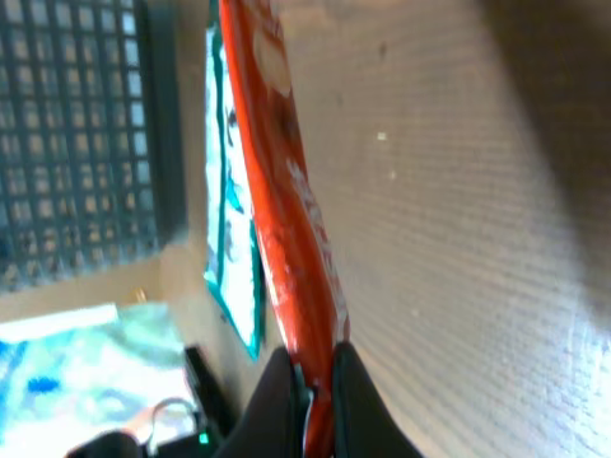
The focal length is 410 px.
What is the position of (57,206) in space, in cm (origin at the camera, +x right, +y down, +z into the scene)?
(-29.2, -2.6, 48.5)

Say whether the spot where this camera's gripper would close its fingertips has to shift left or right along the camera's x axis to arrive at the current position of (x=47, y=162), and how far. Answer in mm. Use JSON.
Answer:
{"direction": "left", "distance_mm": 295}

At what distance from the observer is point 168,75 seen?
0.522 metres

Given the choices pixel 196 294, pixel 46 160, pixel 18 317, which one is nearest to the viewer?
pixel 46 160

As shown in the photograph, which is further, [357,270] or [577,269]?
[357,270]

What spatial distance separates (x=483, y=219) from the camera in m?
0.135

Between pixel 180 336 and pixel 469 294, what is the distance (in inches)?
28.77

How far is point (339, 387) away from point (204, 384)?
0.530 metres

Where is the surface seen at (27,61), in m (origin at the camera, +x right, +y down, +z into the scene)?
(-0.299, -0.180, 0.440)

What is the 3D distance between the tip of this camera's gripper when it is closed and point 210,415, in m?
0.451

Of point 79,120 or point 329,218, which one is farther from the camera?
point 79,120

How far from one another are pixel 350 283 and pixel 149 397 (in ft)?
3.393

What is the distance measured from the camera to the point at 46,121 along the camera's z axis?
1.512 ft

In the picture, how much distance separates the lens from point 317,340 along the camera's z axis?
8.4 cm

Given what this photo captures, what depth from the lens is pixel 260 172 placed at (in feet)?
0.294

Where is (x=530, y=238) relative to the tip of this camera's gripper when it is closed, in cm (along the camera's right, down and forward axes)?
(6.6, -3.2, 2.7)

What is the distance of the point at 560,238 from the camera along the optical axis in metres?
0.113

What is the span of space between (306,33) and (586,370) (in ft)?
0.649

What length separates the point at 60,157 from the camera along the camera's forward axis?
476 millimetres

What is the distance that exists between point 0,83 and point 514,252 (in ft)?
1.697

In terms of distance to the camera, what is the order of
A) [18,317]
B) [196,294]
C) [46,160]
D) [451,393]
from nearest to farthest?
[451,393], [46,160], [196,294], [18,317]

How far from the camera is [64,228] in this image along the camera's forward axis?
493 millimetres

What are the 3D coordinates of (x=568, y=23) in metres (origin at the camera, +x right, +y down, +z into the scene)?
(0.067, -0.053, 0.104)

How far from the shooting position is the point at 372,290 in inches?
7.76

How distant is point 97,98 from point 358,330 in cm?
43.6

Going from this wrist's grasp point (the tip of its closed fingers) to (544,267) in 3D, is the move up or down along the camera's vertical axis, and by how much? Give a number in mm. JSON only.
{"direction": "up", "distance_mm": 23}

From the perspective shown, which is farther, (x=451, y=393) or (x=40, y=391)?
(x=40, y=391)
